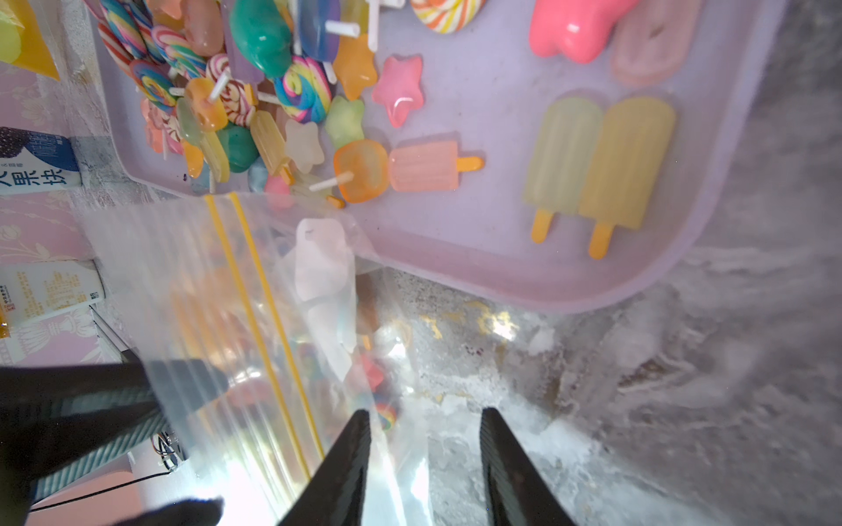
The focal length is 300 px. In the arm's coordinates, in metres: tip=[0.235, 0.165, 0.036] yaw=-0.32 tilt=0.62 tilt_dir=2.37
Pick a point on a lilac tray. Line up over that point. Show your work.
Lilac tray: pixel (454, 238)
Spot straight below the gripper: (462, 379)
Offset right in the picture ~ -0.003 m
Offset up in the picture ~ 0.055 m
Picture right, in the arm's axes = (cos(yaw), sin(yaw)) = (cos(-0.32), sin(-0.32)) = (0.949, -0.315)
Picture up, in the arm's axes = (-sin(yaw), cos(yaw)) = (0.315, 0.949)
Move = offset right * picture right + offset up * picture up = -0.003 * (0.949, -0.315) + 0.055 * (0.315, 0.949) = (0.014, 0.053) m
Goal = tip + move = (0.235, 0.165) + (0.014, 0.053) = (0.249, 0.218) m
Distance to move = sqrt(0.014**2 + 0.053**2) = 0.055 m
Lined up to begin with (within 0.02 m)? 0.055 >= 0.02, so no
